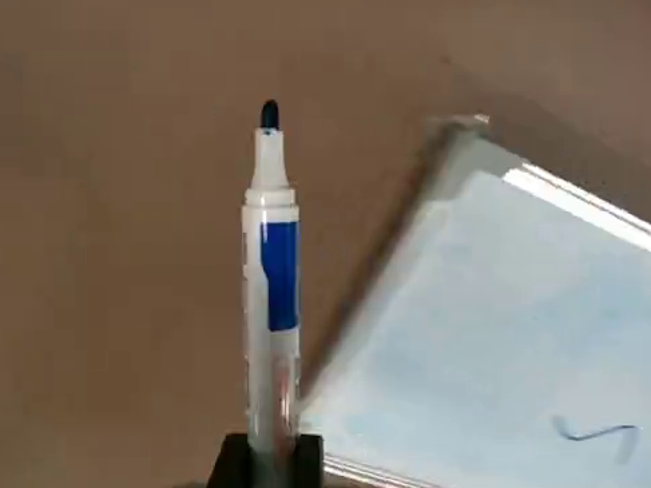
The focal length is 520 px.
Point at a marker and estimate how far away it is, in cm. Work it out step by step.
Pixel: (269, 213)
Edge pixels: (246, 342), (298, 342)
Size in the image = 298 - 246 = 52 px
Real size ≈ 1.3 cm
Distance = focal length · real size / size in the image = 520 · 1.3 / 52 = 13.0 cm
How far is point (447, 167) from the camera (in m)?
0.33
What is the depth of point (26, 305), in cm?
37.1
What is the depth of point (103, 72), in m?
0.30
